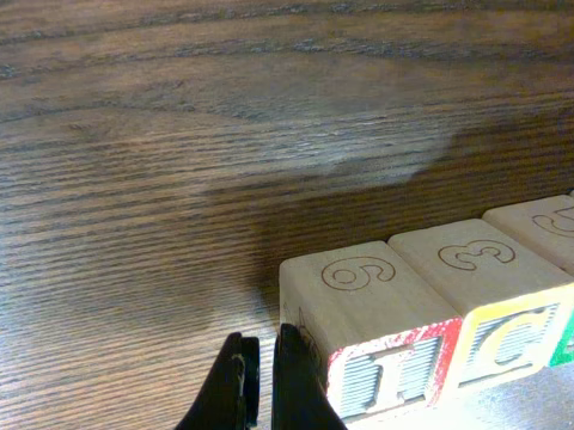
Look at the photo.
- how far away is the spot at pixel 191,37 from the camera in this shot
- roughly 6.8 centimeters
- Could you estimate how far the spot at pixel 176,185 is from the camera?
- roughly 8.0 centimeters
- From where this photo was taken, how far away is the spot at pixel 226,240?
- roughly 9.0 centimeters
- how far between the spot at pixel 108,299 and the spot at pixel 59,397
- roughly 3.4 centimeters
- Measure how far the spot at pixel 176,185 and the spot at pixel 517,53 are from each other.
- roughly 8.3 centimeters
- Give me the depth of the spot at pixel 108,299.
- roughly 8.7 centimeters
